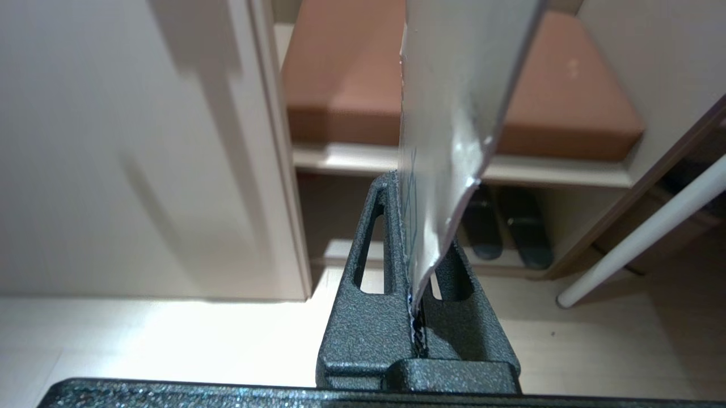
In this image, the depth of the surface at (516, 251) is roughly 98.8 centimetres.
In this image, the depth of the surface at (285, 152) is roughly 53.9 centimetres.
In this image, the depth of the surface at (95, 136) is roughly 49.8 centimetres.
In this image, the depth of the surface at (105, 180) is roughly 57.2 centimetres.
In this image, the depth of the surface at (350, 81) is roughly 68.5 centimetres.
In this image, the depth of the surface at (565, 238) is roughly 91.2 centimetres.
